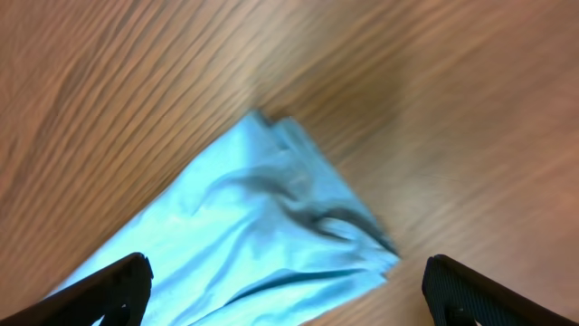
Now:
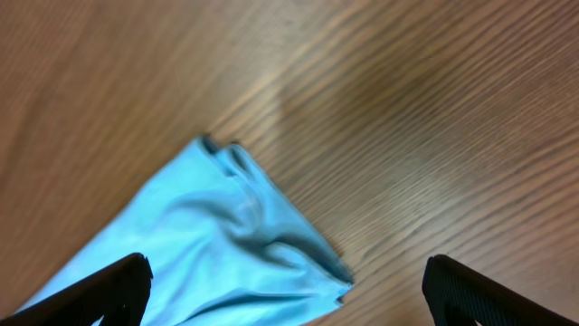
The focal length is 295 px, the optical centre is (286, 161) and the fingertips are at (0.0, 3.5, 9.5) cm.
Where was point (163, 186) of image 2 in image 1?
[210, 164]
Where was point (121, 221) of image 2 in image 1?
[161, 202]
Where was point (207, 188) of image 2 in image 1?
[259, 163]
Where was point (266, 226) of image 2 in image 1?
[316, 202]
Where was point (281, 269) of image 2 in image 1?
[331, 244]
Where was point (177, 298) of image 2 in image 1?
[218, 282]
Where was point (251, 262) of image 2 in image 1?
[299, 239]
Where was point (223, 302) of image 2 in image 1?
[266, 284]
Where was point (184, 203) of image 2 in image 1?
[232, 179]
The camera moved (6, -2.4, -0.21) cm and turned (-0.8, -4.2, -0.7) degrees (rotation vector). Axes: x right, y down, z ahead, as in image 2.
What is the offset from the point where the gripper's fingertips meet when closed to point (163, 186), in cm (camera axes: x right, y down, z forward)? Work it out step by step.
Match in image 1: (210, 164)
Lens distortion: small
With the camera's turn undone = (210, 164) rotated by (0.8, 4.2, 0.7) degrees = (233, 159)
Parallax in x = 233 - 163 = 70 px
Pixels from centre = 233 - 286 = -53 px
Depth = (focal length * move right - pixels from centre * move ahead) / parallax = (295 * 6 - (-53) * (-0.21)) / 70 = (1770 - 11.13) / 70 = 1758.87 / 70 = 25.1 cm
Right of the camera ~ -10.6 cm
Down from the camera ~ 2.2 cm
Offset = (right, down, depth) - fingertips = (-10.6, 2.2, 25.1) - (0.0, 3.5, 9.5) = (-10.6, -1.3, 15.6) cm
Between the fingers? no
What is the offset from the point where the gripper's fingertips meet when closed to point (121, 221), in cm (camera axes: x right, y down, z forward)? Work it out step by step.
Match in image 1: (161, 202)
Lens distortion: small
With the camera's turn undone = (161, 202) rotated by (0.8, 4.2, 0.7) degrees = (186, 195)
Parallax in x = 186 - 121 = 65 px
Pixels from centre = 186 - 286 = -100 px
Depth = (focal length * move right - pixels from centre * move ahead) / parallax = (295 * 6 - (-100) * (-0.21)) / 65 = (1770 - 21) / 65 = 1749 / 65 = 26.9 cm
Right of the camera ~ -15.2 cm
Down from the camera ~ 5.5 cm
Offset = (right, down, depth) - fingertips = (-15.2, 5.5, 26.9) - (0.0, 3.5, 9.5) = (-15.2, 2.0, 17.4) cm
Between the fingers? no
